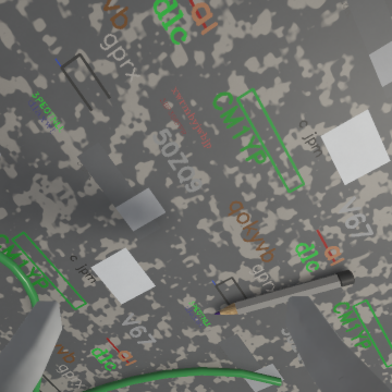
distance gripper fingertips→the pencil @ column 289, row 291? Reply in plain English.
Distance from the fingertips to the pencil @ column 289, row 291: 119 mm.
